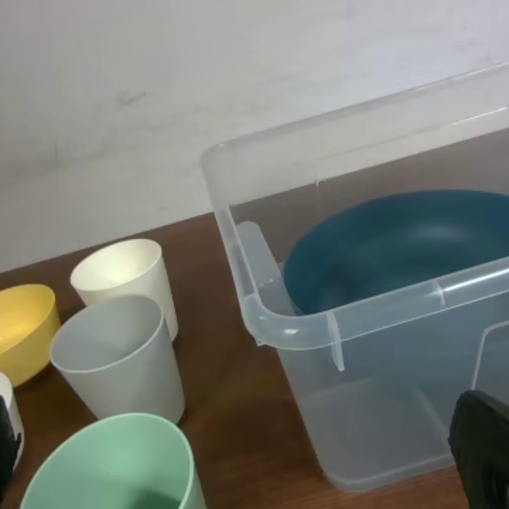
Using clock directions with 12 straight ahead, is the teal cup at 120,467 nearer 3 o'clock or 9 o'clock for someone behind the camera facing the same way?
9 o'clock
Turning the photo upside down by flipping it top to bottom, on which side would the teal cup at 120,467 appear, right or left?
left
